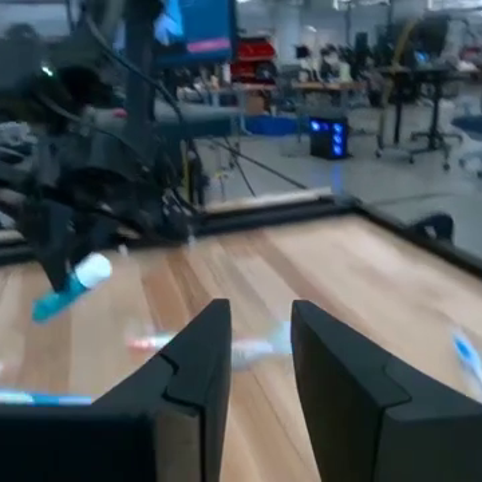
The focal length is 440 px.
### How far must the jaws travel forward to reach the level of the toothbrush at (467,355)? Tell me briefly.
About 234 millimetres, forward only.

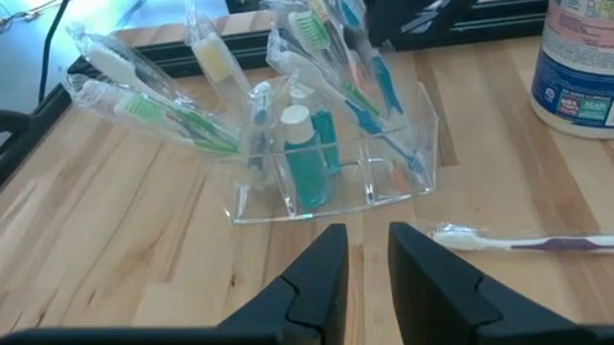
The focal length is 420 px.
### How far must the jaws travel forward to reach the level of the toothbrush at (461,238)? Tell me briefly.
About 180 millimetres, forward only.

